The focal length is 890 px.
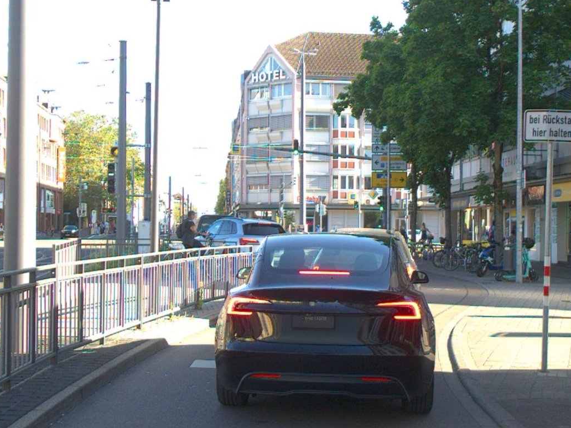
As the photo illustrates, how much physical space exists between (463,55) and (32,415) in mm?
23217

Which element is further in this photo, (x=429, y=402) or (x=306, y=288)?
(x=429, y=402)

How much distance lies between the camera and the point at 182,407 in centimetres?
754

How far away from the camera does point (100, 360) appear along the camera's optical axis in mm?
9234

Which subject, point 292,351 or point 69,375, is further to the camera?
point 69,375

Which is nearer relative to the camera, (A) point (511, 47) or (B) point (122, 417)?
(B) point (122, 417)

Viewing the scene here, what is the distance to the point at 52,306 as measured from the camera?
8574 millimetres

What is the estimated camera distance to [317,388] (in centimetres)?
683

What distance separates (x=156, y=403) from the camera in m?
7.65

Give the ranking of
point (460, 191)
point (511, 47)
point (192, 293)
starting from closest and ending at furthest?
point (192, 293), point (511, 47), point (460, 191)

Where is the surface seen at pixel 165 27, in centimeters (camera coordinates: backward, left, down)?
(-1296, 175, -257)

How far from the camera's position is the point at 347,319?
683 cm

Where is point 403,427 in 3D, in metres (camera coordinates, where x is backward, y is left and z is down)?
(-6.94, -0.91, 1.58)

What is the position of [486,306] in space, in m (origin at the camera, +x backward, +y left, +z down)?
(-17.11, -3.84, 1.69)

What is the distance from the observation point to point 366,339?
22.5 ft

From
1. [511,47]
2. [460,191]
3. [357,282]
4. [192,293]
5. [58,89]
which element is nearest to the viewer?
[357,282]

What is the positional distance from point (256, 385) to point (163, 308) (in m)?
5.71

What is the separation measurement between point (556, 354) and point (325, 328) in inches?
192

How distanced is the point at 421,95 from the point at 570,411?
2180 centimetres

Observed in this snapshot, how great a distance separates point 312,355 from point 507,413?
1.79 metres

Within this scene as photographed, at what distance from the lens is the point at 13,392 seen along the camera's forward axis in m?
7.32

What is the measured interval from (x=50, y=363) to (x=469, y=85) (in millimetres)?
22302

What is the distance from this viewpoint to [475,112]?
28.1m
